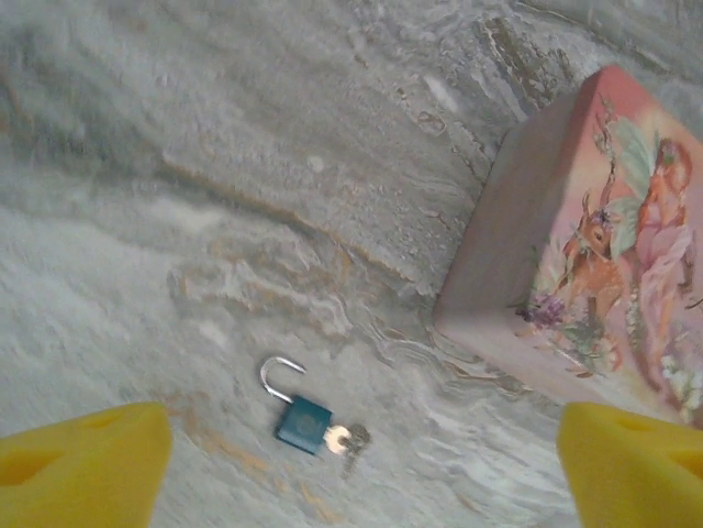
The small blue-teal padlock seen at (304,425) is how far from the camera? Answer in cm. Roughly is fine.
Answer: The small blue-teal padlock seen at (304,425) sits about 23 cm away.
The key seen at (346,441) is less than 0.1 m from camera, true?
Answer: no
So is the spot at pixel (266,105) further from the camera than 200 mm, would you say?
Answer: yes
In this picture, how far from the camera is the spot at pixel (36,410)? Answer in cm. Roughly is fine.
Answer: Looks like 19 cm.
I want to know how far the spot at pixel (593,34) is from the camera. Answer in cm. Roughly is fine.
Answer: The depth is 39 cm.
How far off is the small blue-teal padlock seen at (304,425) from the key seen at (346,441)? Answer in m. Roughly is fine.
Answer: My estimate is 0.03 m.
